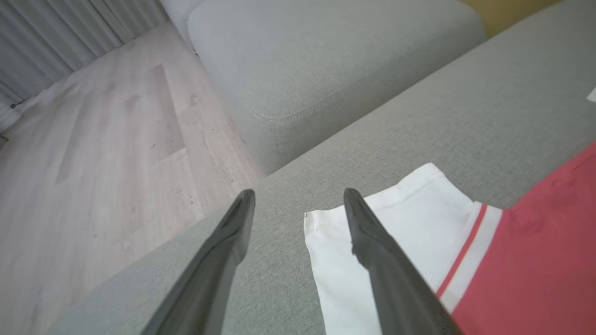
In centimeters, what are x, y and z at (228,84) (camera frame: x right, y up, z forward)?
(-16.3, 22.0, 53.4)

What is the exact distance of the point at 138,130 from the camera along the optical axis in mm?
1191

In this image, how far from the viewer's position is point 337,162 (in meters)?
0.266

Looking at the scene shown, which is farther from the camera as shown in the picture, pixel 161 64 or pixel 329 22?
pixel 161 64

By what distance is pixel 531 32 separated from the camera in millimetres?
323

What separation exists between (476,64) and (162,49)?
7.795 ft

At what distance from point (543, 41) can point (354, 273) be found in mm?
422

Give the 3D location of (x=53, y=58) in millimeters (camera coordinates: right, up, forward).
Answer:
(-2623, 1275, 2270)

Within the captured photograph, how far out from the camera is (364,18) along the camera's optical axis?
0.480m

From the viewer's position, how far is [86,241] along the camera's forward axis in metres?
0.812

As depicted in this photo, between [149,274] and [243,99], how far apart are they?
13.89 inches

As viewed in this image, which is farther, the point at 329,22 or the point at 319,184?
the point at 329,22

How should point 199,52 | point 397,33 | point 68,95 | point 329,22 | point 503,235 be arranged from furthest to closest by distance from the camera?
point 68,95 > point 199,52 > point 329,22 > point 397,33 > point 503,235

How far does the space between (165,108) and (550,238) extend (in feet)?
4.961

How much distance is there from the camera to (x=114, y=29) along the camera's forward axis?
2375 millimetres

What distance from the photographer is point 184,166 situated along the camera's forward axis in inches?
36.08

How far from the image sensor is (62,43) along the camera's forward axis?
2.236 m

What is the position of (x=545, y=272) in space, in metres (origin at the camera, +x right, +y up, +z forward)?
(0.157, -0.061, 0.134)

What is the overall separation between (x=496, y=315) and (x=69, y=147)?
191.3 centimetres

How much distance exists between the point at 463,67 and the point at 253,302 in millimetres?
396

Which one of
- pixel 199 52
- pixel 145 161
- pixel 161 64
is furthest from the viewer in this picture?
pixel 161 64

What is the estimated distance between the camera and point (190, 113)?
1.157 m

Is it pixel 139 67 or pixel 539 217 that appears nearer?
pixel 539 217
